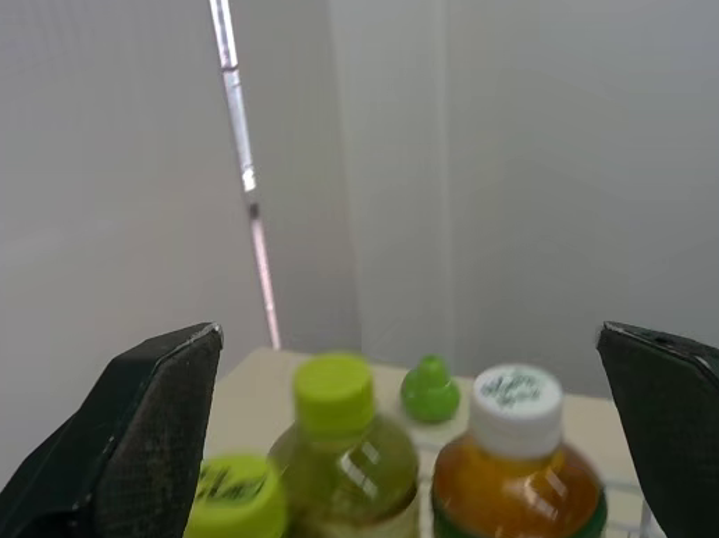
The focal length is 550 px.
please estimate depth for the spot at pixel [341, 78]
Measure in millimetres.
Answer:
865mm.
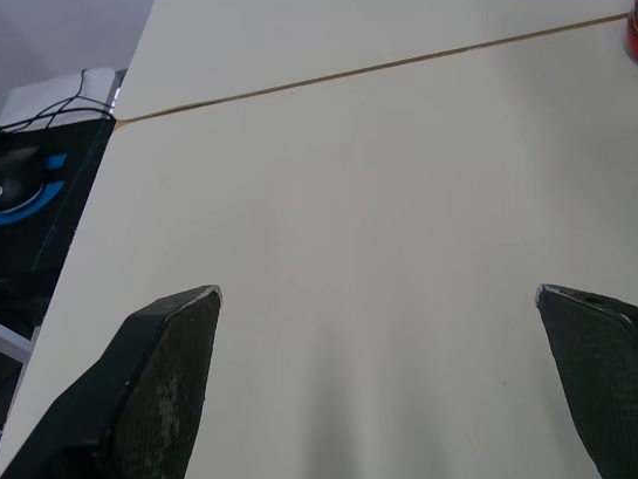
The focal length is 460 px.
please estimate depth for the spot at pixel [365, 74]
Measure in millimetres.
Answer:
276mm.
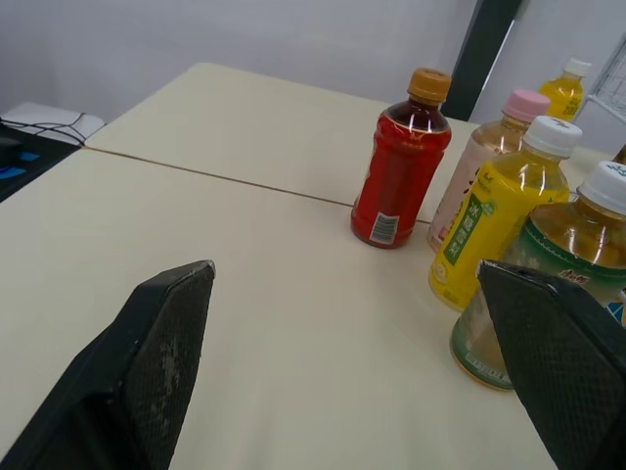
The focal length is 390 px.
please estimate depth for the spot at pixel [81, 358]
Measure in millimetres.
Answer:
61mm.
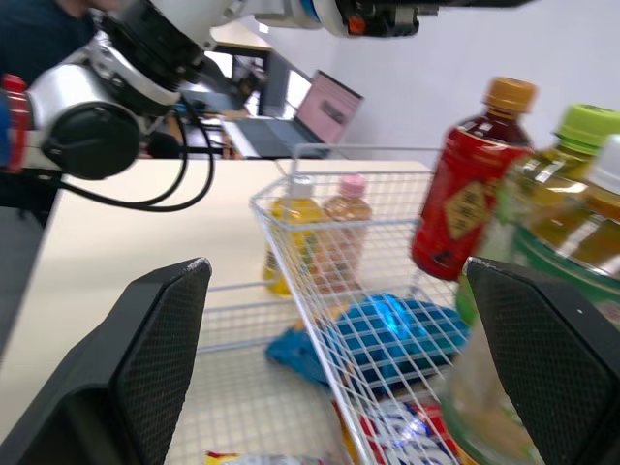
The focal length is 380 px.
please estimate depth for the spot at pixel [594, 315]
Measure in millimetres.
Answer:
69mm.
